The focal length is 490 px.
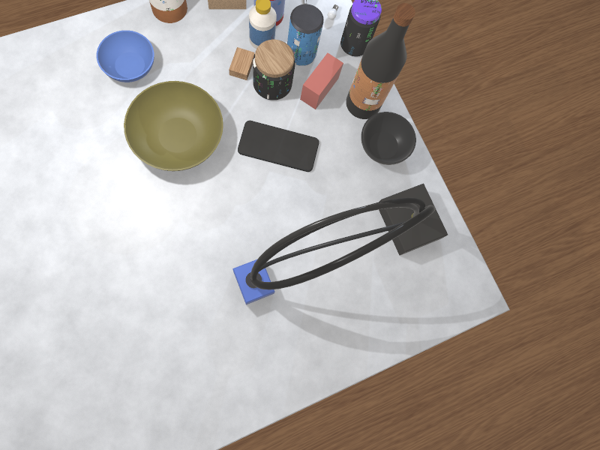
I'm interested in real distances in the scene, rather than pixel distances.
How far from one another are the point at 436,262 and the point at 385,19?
50.70 inches

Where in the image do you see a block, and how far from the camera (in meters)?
(241, 64), 1.026 meters

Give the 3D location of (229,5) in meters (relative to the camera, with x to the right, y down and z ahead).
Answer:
(-0.153, -0.479, 1.067)

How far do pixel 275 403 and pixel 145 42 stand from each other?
76.1 centimetres

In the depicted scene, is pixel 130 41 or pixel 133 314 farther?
pixel 130 41

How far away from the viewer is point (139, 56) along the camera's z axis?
102.7cm

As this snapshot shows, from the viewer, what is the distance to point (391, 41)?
819 millimetres

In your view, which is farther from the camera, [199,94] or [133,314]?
[199,94]

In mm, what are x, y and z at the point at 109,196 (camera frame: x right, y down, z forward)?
(-372, -56, 955)

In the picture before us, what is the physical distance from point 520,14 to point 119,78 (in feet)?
5.611

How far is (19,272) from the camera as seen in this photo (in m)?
0.905

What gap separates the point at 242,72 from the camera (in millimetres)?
1022

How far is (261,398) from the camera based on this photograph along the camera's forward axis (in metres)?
0.894

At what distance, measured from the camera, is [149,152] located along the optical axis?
3.176 feet

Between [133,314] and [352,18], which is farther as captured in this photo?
[352,18]

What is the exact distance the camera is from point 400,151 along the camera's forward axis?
102.8 cm

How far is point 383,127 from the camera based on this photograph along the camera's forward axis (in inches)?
40.77

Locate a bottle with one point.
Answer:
(380, 66)

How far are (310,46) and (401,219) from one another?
396 mm

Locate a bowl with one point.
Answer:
(125, 55)
